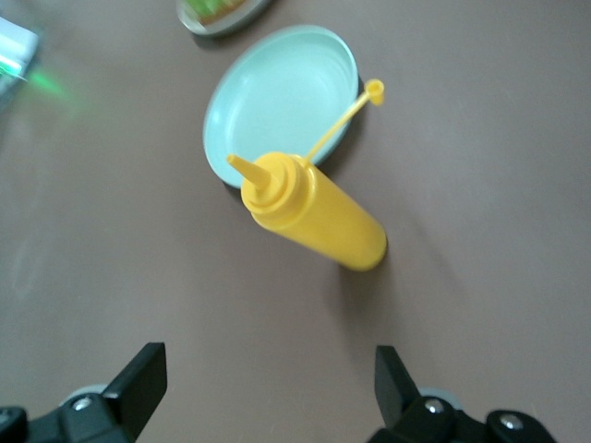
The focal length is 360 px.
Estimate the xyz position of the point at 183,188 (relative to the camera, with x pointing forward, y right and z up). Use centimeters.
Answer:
(46.7, -15.0, 4.5)

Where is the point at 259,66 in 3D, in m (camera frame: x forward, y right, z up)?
(0.442, -0.047, 0.194)

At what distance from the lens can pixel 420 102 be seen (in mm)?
332

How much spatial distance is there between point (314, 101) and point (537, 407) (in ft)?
1.080

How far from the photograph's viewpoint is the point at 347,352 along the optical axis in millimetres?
299

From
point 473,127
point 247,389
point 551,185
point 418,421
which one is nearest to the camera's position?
point 418,421

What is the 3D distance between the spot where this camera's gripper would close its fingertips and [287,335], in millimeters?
173

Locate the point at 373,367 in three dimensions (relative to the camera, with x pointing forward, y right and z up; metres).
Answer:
(0.285, 0.061, -0.116)

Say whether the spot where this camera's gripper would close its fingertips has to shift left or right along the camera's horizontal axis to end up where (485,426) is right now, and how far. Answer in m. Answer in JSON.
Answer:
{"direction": "right", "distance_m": 0.064}

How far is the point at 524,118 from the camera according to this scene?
283mm

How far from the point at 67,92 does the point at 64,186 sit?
24.5 cm

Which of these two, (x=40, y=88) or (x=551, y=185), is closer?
(x=551, y=185)

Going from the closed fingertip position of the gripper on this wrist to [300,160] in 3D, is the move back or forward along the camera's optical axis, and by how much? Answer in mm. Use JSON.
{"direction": "forward", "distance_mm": 40}

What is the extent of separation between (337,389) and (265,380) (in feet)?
0.238

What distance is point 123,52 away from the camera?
668mm

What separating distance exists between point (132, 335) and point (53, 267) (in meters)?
0.244

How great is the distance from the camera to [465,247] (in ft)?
0.909

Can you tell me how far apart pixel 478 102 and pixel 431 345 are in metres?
0.207

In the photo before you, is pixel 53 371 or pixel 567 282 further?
pixel 53 371

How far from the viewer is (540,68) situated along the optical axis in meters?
0.288

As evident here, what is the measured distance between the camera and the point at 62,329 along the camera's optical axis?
509mm

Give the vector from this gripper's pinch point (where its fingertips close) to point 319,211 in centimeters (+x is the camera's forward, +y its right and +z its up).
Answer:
(4.4, 2.3, 6.6)

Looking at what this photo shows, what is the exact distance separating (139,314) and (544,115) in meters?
0.464

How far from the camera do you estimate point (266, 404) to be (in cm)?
32.1

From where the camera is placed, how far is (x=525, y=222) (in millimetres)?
262

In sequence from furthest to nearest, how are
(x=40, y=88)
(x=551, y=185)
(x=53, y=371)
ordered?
(x=40, y=88) → (x=53, y=371) → (x=551, y=185)

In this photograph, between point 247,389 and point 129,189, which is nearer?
point 247,389
